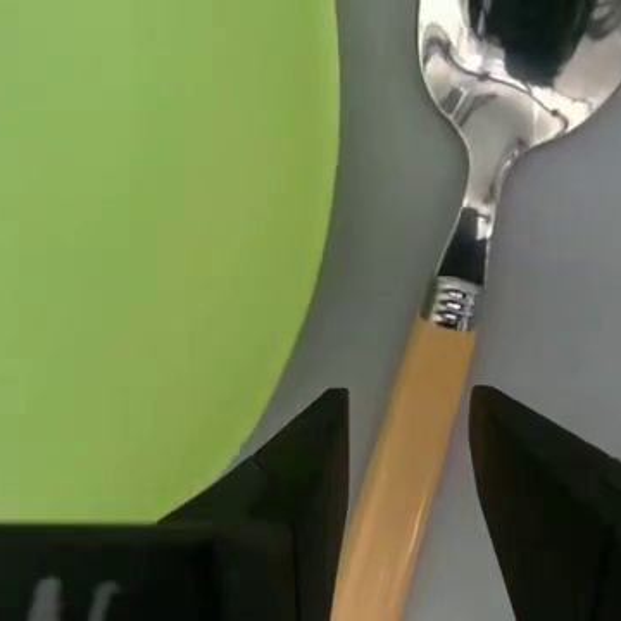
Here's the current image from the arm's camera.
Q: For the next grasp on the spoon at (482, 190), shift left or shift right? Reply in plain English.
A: Right, that's it.
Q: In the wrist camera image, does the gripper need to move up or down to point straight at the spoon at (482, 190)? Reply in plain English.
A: Up, in the camera frame.
